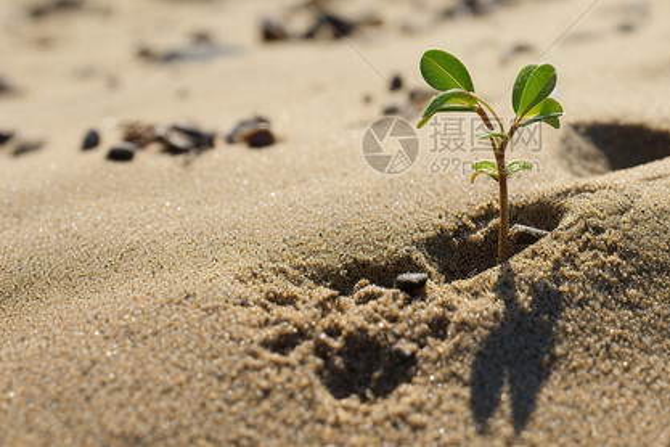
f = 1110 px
direct distance the small stone near (185, 139)–the green seedling near (495, 132): 0.185 metres
extra depth of the small stone near (185, 139) over the green seedling near (495, 132): 0.122 metres
the spot at pixel (257, 349) to the spot at pixel (68, 315) straight line: 0.075 metres
more distant of the spot at pixel (68, 315) / the spot at pixel (468, 131): The spot at pixel (468, 131)
the spot at pixel (257, 349) camera depth: 0.386 metres
